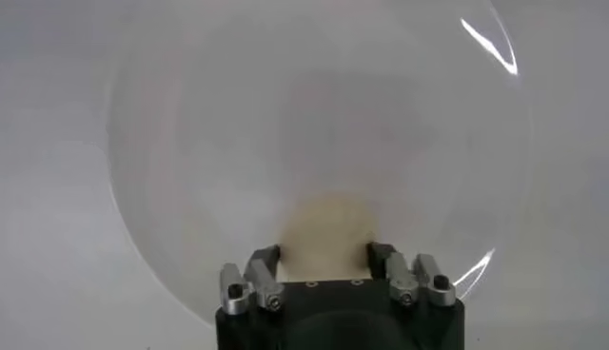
* **point (86, 38) camera depth:** 22 cm
* **point (243, 164) camera range:** 23 cm
* **point (418, 99) distance from viewpoint:** 25 cm
* **camera depth of point (375, 165):** 24 cm
* **point (135, 268) range from camera:** 23 cm
* **point (93, 93) camera depth:** 22 cm
* **point (68, 115) distance from lens:** 22 cm
